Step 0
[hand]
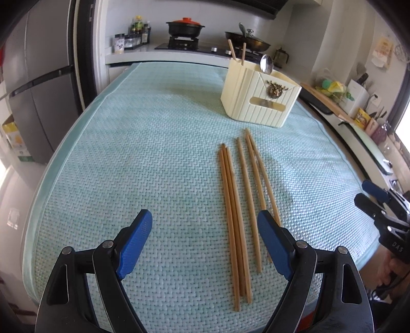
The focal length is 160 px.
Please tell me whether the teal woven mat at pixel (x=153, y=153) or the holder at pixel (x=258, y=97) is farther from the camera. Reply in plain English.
Measured from the camera, the farther of the teal woven mat at pixel (x=153, y=153) and the holder at pixel (x=258, y=97) is the holder.
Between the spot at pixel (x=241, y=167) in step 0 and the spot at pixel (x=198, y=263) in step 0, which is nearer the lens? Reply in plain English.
Of the spot at pixel (x=198, y=263) in step 0 and the spot at pixel (x=241, y=167) in step 0, the lower depth value goes to the spot at pixel (x=198, y=263) in step 0.
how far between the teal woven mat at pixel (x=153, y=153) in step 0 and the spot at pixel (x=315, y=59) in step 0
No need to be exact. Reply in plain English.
As the crow flies, the teal woven mat at pixel (x=153, y=153) in step 0 to the spot at pixel (x=315, y=59) in step 0 is 119 cm.
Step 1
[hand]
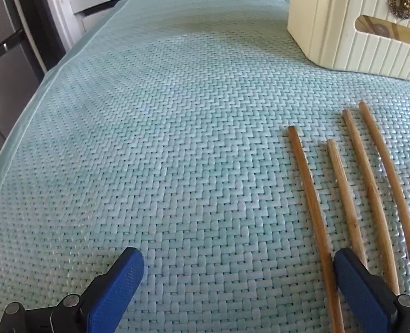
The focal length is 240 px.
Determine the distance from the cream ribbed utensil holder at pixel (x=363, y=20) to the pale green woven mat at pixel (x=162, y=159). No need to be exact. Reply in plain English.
The distance separating the cream ribbed utensil holder at pixel (x=363, y=20) and the pale green woven mat at pixel (x=162, y=159) is roughly 21 cm.
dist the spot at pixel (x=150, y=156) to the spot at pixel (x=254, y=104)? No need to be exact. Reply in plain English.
The Euclidean distance from the spot at pixel (x=150, y=156) to the spot at pixel (x=254, y=104) measures 9 cm.
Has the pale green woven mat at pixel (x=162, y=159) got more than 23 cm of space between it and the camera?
no
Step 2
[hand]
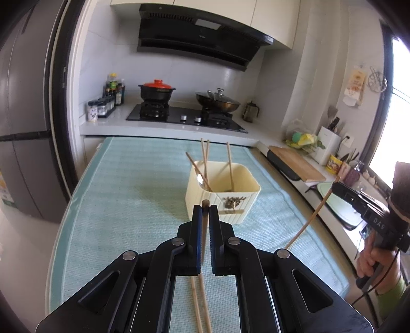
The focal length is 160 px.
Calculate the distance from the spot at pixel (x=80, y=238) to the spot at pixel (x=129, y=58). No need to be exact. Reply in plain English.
From the spot at pixel (x=80, y=238) to the spot at pixel (x=129, y=58) it is 123 cm.
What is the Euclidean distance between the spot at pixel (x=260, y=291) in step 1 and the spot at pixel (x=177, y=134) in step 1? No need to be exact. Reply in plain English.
Straight-line distance, the spot at pixel (x=260, y=291) in step 1 to the spot at pixel (x=177, y=134) in step 1: 12 cm.
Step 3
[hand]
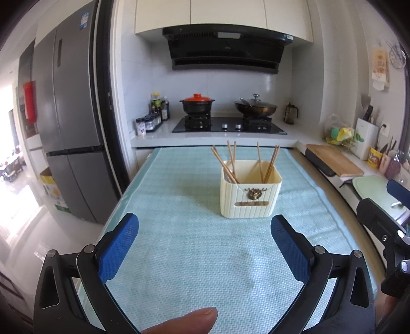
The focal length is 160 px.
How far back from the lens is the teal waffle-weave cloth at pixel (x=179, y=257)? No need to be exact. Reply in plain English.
In camera coordinates, the teal waffle-weave cloth at pixel (x=179, y=257) has a depth of 33 cm.
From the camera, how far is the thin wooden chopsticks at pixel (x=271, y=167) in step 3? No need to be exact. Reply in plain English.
Looking through the camera, the thin wooden chopsticks at pixel (x=271, y=167) in step 3 is about 45 cm away.
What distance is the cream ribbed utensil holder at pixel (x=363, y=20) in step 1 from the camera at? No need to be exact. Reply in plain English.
The distance from the camera to the cream ribbed utensil holder at pixel (x=363, y=20) in step 1 comes out to 15 cm.
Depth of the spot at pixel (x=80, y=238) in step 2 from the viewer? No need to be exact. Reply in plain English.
The distance from the camera to the spot at pixel (x=80, y=238) in step 2 comes out to 26 cm.
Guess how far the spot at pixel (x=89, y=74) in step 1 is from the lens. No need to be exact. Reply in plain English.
The camera is separated from the spot at pixel (x=89, y=74) in step 1 by 25 cm.
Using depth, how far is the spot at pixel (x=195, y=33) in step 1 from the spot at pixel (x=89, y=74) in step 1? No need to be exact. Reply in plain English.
The distance from the spot at pixel (x=195, y=33) in step 1 to the spot at pixel (x=89, y=74) in step 1 is 14 cm.
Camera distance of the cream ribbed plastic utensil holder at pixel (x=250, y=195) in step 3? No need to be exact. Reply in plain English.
The distance between the lens and the cream ribbed plastic utensil holder at pixel (x=250, y=195) in step 3 is 39 cm.
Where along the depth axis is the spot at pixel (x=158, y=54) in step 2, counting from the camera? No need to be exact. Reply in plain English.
In camera coordinates, the spot at pixel (x=158, y=54) in step 2 has a depth of 95 cm.
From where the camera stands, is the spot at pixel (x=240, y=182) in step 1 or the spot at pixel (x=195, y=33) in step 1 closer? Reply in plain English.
Depth-wise, of the spot at pixel (x=240, y=182) in step 1 and the spot at pixel (x=195, y=33) in step 1, the nearer is the spot at pixel (x=240, y=182) in step 1.
